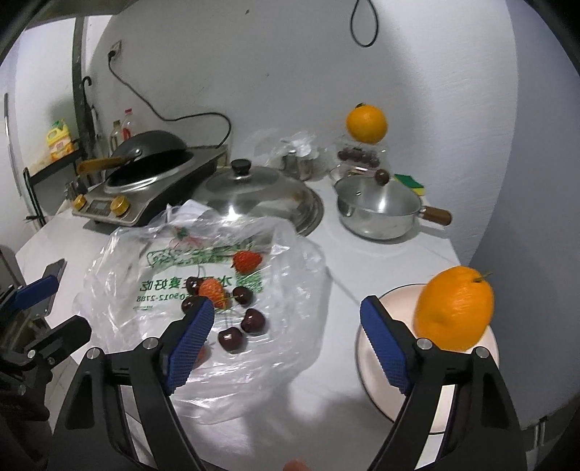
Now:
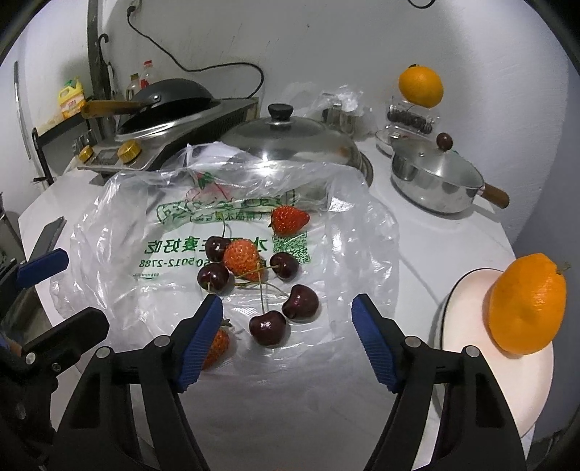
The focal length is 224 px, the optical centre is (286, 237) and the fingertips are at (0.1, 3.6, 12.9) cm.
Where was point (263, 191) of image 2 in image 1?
[225, 240]
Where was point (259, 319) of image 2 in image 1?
[223, 332]
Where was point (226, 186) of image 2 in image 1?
[198, 238]
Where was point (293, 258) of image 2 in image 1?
[249, 290]
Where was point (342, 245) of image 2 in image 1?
[279, 278]
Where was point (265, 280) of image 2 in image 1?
[229, 307]
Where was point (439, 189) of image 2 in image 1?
[374, 221]
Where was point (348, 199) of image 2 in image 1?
[285, 243]
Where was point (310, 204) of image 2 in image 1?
[262, 248]
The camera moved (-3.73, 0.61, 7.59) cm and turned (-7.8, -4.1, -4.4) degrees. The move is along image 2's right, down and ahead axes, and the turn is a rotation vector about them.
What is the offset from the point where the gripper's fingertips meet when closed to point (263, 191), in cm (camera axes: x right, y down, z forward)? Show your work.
Same point in image 1: (225, 240)
Lens distortion: too large to triangulate
Depth ≈ 22.9 cm
Right of the camera = (x - centre x) * depth / focal length = (263 - 286) * 22.9 / 224 = -2.4 cm
Down from the camera = (y - centre y) * depth / focal length = (191 - 237) * 22.9 / 224 = -4.7 cm
From the fingertips = (right, down, depth) - fingertips = (-2.4, -4.7, 22.9) - (0.1, 3.6, 12.9) = (-2.5, -8.3, 10.0) cm
If I closed now, would that point be between the fingertips? no
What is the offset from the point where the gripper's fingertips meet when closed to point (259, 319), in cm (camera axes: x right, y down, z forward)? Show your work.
Same point in image 1: (223, 332)
Lens distortion: too large to triangulate
Depth ≈ 15.5 cm
Right of the camera ≈ -2.0 cm
Down from the camera ≈ 6.0 cm
From the fingertips = (right, down, depth) - fingertips = (-2.0, 6.0, 15.5) - (0.1, 3.6, 12.9) = (-2.1, 2.4, 2.6) cm
If I closed now, would that point be between the fingertips? no
